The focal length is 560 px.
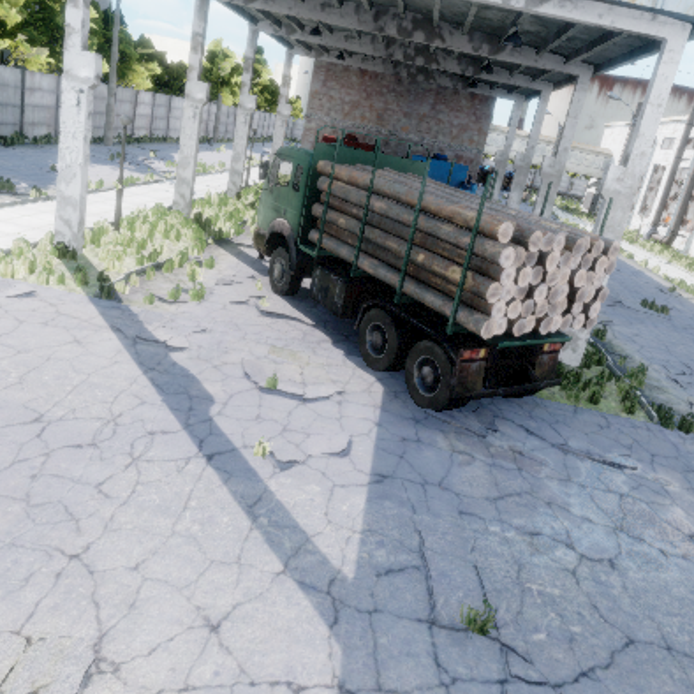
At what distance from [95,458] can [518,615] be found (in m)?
5.24

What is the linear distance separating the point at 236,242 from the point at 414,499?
13270mm

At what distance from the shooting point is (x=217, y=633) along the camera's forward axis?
540cm

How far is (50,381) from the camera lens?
345 inches

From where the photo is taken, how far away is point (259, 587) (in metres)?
5.95

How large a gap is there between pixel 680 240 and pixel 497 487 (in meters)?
46.0

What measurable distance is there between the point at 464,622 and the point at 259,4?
19.1m

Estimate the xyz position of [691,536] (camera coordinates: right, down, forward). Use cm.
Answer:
(491, 265, 807)

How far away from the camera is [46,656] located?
4871 mm

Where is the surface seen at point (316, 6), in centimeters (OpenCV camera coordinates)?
(-101, -1137, 1776)

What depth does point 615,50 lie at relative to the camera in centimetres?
1484

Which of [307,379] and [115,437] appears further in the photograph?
[307,379]

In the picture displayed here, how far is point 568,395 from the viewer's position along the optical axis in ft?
38.4

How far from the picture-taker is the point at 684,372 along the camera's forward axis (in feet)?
49.0

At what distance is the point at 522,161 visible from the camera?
79.2 feet

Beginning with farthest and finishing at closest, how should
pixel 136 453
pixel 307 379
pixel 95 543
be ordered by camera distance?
pixel 307 379, pixel 136 453, pixel 95 543

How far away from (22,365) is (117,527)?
4.06m

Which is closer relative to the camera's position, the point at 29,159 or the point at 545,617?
the point at 545,617

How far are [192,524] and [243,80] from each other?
22.9 meters

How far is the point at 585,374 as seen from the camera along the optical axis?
13453 mm

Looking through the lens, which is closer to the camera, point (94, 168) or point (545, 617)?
point (545, 617)

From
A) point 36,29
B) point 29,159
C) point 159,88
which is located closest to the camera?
point 29,159

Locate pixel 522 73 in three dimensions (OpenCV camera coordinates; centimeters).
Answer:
(762, -1191, 2298)
